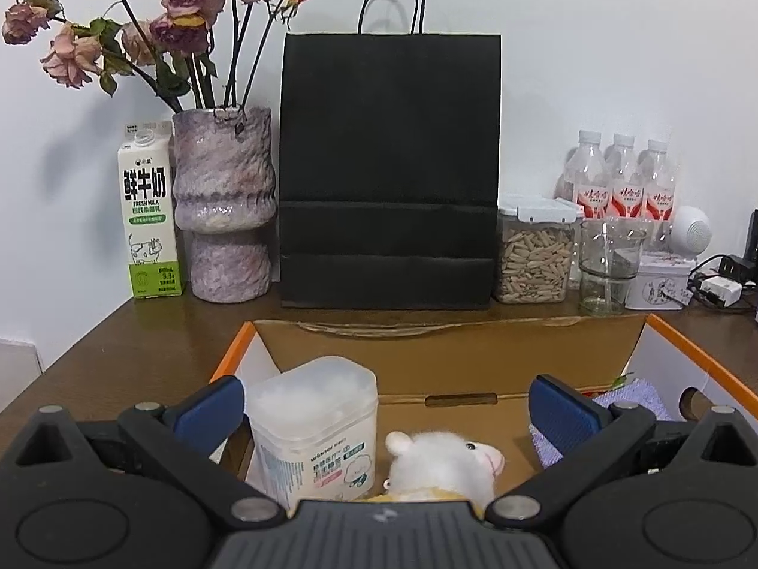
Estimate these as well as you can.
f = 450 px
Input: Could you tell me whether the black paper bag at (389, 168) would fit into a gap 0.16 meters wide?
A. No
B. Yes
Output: A
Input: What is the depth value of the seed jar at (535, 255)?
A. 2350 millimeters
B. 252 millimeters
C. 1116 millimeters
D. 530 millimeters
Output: D
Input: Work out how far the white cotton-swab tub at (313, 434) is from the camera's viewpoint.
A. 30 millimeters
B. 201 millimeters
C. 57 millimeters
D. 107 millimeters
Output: B
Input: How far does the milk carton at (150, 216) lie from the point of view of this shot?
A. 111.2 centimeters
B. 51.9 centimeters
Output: B
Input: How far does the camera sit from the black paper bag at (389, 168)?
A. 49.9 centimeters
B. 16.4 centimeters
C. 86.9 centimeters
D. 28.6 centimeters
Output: A
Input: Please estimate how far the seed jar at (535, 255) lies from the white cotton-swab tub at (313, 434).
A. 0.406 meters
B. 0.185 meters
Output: A
